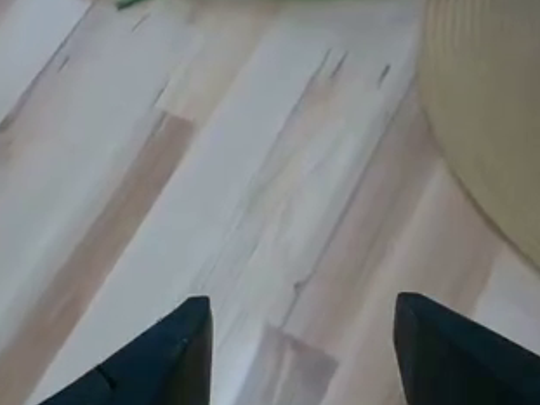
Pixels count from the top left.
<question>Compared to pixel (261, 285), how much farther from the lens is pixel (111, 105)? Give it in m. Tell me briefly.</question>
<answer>Estimated 0.070m.</answer>
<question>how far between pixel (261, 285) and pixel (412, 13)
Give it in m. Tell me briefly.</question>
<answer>Best guess: 0.188m.</answer>
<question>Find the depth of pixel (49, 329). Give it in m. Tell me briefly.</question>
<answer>Close to 0.297m.</answer>
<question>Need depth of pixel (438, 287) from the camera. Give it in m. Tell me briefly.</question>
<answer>0.270m, roughly.</answer>
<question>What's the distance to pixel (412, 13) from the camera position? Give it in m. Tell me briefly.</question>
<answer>Maybe 0.343m.</answer>
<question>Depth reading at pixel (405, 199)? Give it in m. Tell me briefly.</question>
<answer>0.293m from the camera.</answer>
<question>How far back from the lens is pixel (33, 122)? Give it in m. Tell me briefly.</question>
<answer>0.363m from the camera.</answer>
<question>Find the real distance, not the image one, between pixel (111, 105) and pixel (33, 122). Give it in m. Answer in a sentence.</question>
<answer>It's about 0.055m.</answer>
